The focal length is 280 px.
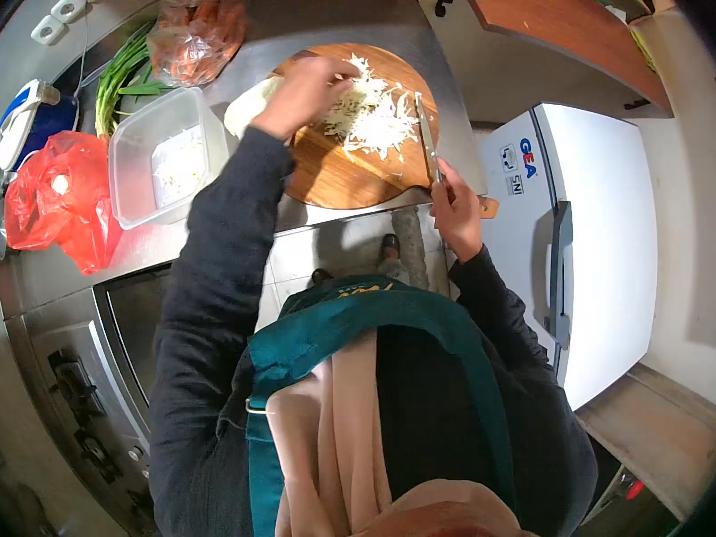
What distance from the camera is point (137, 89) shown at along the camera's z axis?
0.341m

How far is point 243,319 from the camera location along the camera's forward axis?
0.288 meters

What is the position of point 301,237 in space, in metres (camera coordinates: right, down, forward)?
(-0.261, -0.145, 1.264)

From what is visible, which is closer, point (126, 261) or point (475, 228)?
point (475, 228)

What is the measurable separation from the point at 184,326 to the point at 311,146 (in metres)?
0.313

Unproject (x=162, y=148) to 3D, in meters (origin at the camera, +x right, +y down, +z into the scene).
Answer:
(-0.362, -0.225, 0.383)

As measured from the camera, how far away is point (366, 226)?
1.273 meters

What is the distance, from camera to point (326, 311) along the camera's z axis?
0.265 meters

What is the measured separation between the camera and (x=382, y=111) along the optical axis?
0.393 meters

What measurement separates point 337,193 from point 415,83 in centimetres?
24.3

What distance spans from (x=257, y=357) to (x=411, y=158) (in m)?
0.359

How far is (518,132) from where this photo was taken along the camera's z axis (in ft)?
1.809

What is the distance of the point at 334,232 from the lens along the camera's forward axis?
1.265m

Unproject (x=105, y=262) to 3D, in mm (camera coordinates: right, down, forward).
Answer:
(-507, -12, 383)

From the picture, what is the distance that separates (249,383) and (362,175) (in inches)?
12.89

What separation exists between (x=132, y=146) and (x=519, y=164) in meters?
0.902

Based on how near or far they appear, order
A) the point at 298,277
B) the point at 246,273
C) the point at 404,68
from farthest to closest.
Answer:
the point at 298,277
the point at 404,68
the point at 246,273

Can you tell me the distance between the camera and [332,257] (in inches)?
50.31

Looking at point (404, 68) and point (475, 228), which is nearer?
point (475, 228)

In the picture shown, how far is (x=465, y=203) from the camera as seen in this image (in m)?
0.317

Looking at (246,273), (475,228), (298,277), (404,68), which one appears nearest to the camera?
(246,273)

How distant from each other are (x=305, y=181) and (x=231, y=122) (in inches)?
5.69
